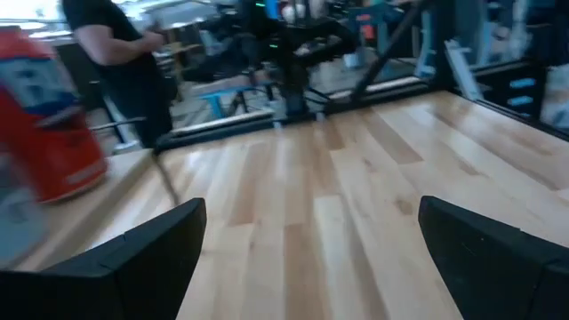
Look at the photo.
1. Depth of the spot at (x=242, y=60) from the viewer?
20.5 inches
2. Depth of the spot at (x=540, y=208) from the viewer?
11.9 inches
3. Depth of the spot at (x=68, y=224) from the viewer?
7.3 inches
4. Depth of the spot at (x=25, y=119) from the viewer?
7.5 inches
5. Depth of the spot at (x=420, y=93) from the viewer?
28.1 inches
